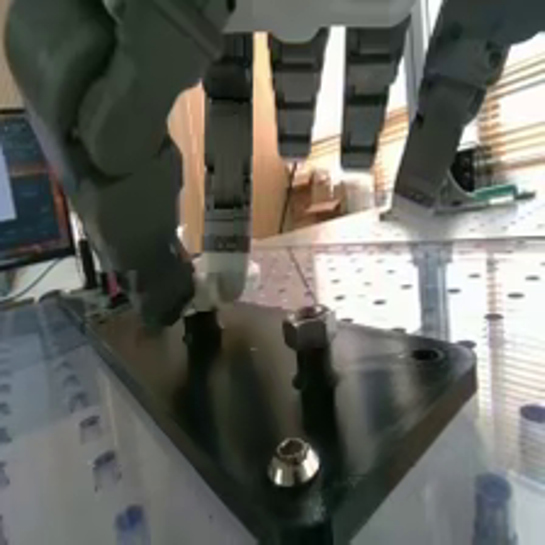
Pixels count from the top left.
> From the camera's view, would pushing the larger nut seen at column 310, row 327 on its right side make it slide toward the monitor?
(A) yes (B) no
(A)
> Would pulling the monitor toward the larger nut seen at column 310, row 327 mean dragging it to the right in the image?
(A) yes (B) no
(A)
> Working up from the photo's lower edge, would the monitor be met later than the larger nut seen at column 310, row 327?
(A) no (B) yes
(B)
